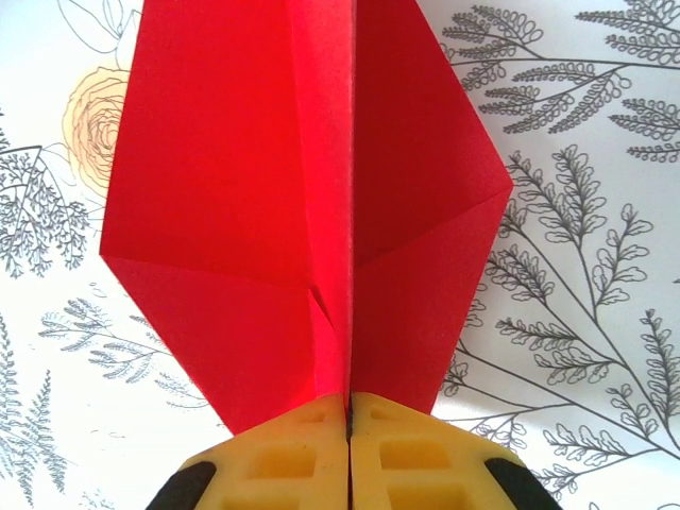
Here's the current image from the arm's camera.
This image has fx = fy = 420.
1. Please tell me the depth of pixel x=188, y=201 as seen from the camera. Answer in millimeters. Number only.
96
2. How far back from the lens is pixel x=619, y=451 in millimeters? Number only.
97
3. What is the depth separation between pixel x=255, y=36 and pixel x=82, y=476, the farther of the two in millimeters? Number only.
57
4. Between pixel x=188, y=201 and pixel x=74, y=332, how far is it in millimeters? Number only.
80
